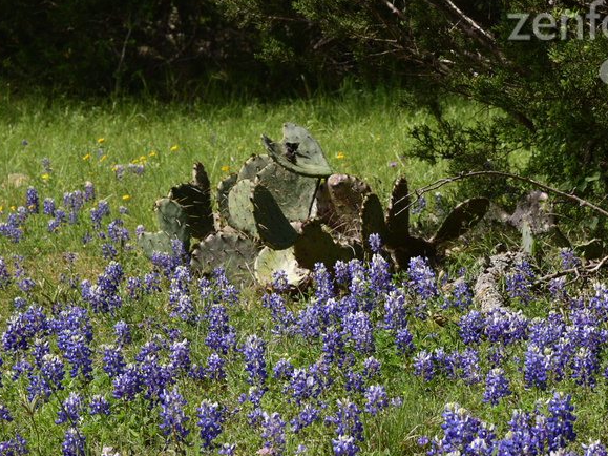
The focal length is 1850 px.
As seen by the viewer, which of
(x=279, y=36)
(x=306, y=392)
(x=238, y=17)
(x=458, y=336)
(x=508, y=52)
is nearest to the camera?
(x=306, y=392)

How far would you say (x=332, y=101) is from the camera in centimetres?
2166

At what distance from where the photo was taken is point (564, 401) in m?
5.81

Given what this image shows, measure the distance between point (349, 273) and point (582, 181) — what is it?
165 cm

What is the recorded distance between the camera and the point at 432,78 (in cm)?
1185

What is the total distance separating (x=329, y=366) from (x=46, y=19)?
18789 mm

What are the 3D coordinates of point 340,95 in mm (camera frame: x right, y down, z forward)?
(444, -1599, 22389)

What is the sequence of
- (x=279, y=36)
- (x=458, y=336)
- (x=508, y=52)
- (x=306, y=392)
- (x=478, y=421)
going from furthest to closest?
(x=279, y=36) > (x=508, y=52) > (x=458, y=336) > (x=306, y=392) > (x=478, y=421)

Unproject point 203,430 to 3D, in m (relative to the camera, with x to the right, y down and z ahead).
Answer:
(-0.35, 0.70, 6.43)

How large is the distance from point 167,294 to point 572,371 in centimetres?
375

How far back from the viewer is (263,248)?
11.3 meters

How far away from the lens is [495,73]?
35.4ft

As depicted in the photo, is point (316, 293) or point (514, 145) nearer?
point (316, 293)

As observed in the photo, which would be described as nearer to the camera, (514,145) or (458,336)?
(458,336)

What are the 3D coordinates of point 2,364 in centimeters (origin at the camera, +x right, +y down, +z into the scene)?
(-139, 63, 861)

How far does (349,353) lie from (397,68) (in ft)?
44.5

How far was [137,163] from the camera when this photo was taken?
16.8m

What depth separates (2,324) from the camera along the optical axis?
1029cm

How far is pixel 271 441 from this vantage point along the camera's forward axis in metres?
6.67

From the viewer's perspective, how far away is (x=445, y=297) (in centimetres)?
926

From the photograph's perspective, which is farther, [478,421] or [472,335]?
[472,335]

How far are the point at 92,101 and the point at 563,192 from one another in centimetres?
1394

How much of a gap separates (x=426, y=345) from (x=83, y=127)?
1221cm
